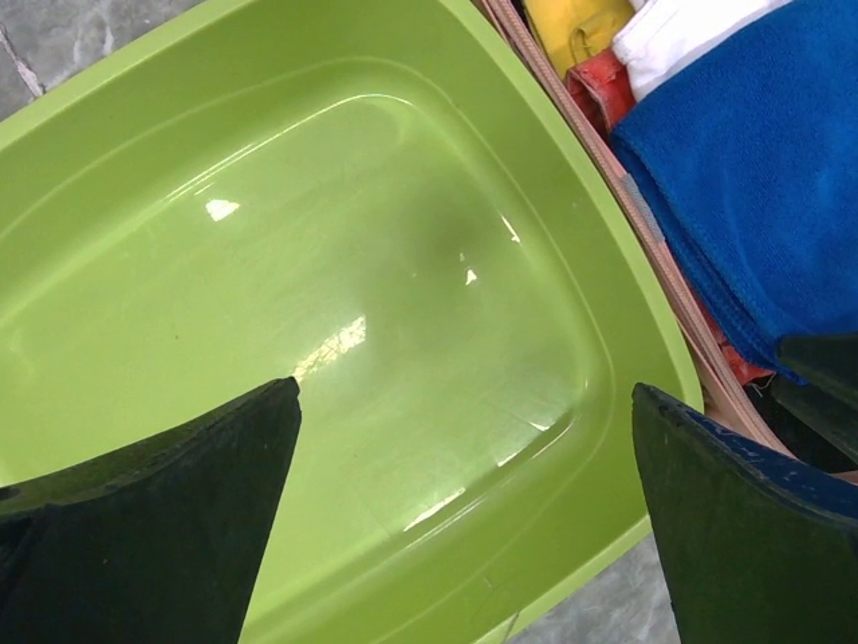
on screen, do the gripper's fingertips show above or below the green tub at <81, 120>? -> below
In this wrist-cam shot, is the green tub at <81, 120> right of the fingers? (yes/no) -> no
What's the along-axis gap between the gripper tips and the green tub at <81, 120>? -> 12 centimetres
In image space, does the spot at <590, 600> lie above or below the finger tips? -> below
